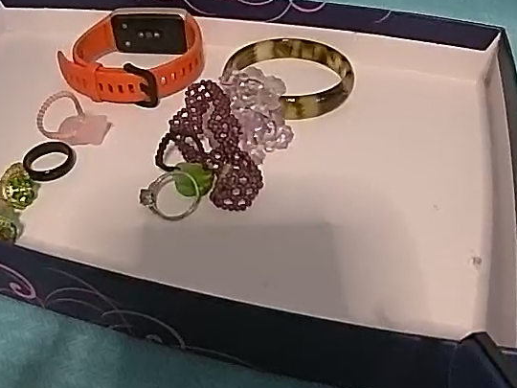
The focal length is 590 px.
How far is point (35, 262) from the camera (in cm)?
16.7
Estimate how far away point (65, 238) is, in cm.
21.1
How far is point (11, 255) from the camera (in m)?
0.170
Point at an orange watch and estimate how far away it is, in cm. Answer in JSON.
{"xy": [133, 31], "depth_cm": 30.3}
